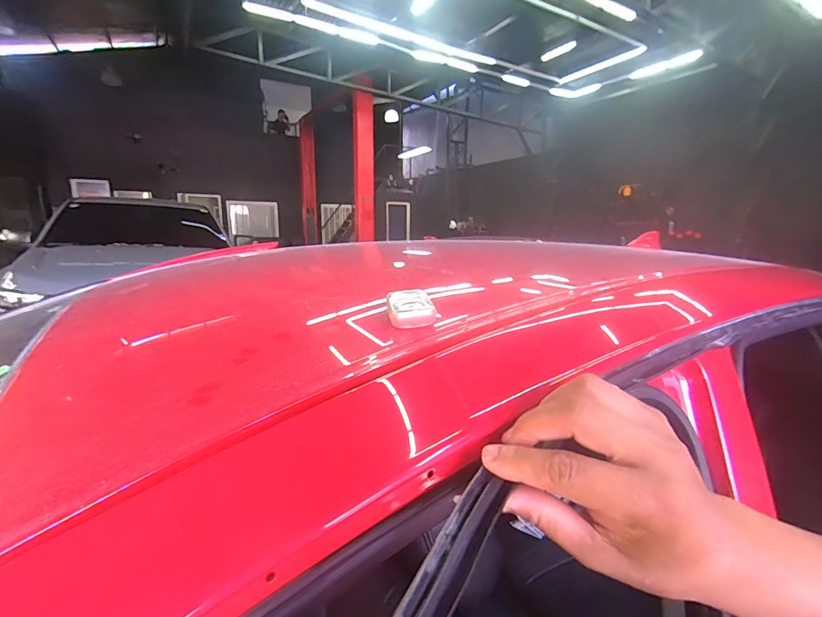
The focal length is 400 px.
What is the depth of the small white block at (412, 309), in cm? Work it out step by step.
Edge pixels: (387, 312), (437, 312)
True size ≈ 4.6 cm
Size in pixels = 437 − 387 = 50 px
Depth = focal length × true size ÷ size in pixels = 400 × 4.6 ÷ 50 = 36.8 cm
